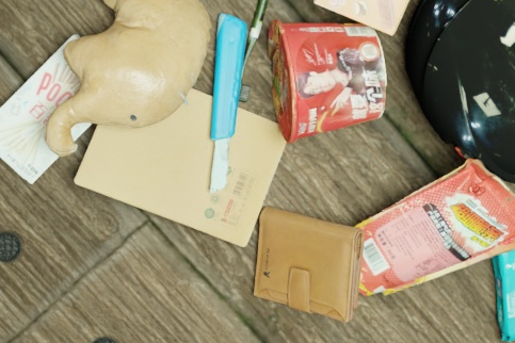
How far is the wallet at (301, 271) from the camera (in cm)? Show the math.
Opposite edges: (256, 252), (360, 277)
True span across the view ≈ 12.1 cm
Apparent span = √((360 − 256)² + (277 − 252)²) = 107 px
Focal length ≈ 980 px
Distance from the camera = focal length × true span / apparent span = 980 × 12.1 / 107 = 110.8 cm
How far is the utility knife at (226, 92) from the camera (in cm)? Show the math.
Opposite edges: (232, 15), (221, 190)
True span across the view ≈ 19.8 cm
Apparent span = √((232 − 221)² + (190 − 15)²) = 175 px
Distance from the camera = focal length × true span / apparent span = 980 × 19.8 / 175 = 110.9 cm
